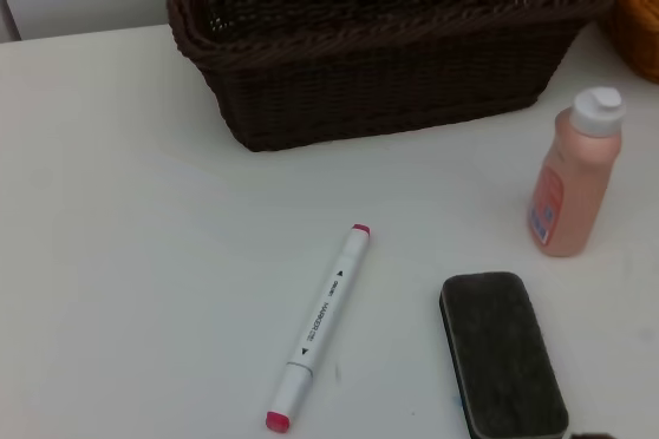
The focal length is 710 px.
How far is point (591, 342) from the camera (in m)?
0.45
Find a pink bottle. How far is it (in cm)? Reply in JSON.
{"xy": [571, 177], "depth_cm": 43.1}
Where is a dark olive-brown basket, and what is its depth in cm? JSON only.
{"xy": [376, 71], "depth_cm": 49.9}
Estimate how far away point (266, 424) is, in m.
0.42
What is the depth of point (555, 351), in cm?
44.7
